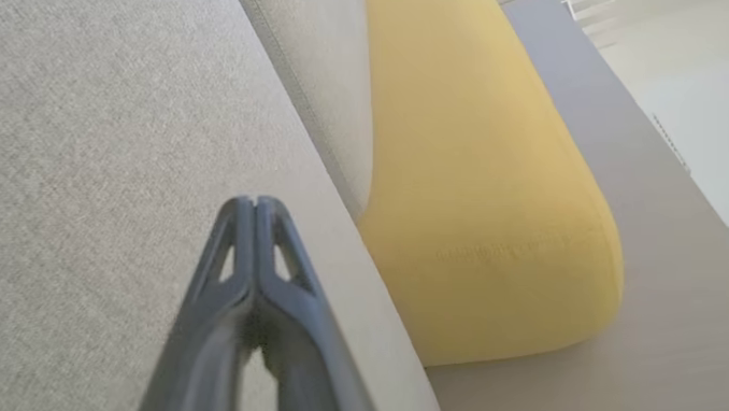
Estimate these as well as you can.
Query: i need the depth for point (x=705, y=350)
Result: I'd estimate 37.4in.
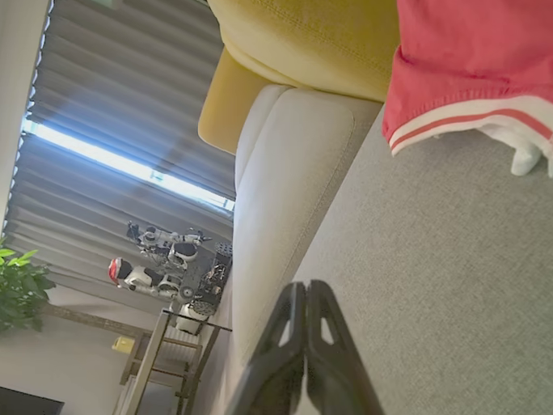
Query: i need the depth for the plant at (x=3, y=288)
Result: I'd estimate 126.8in.
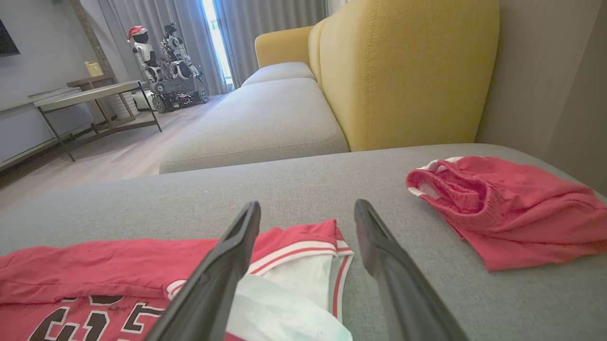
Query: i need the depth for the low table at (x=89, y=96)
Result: I'd estimate 69.4in.
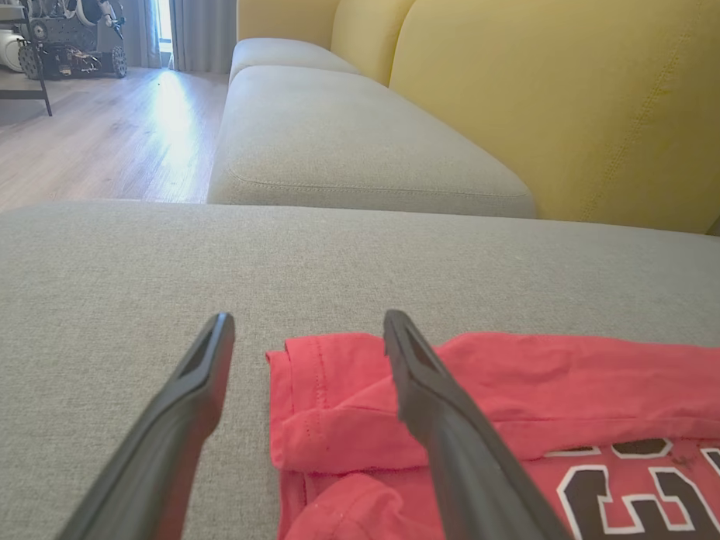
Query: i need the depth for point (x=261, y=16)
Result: I'd estimate 95.6in.
